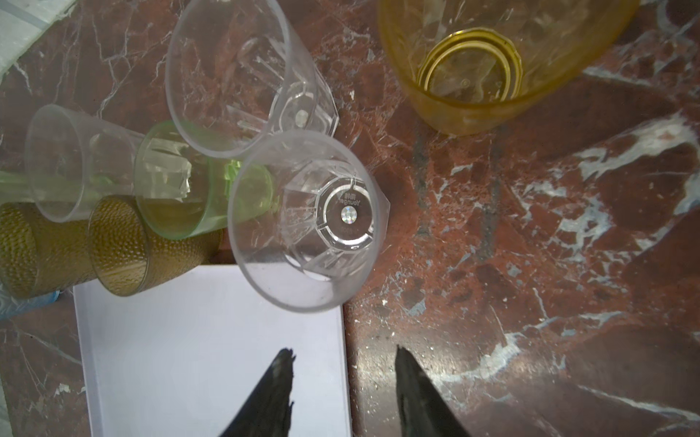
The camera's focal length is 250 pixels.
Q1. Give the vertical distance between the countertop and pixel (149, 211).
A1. 8 cm

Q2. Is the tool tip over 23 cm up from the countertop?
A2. no

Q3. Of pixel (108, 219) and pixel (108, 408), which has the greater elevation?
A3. pixel (108, 219)

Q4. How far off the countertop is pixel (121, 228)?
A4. 7 cm

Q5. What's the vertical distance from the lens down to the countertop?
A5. 20 cm

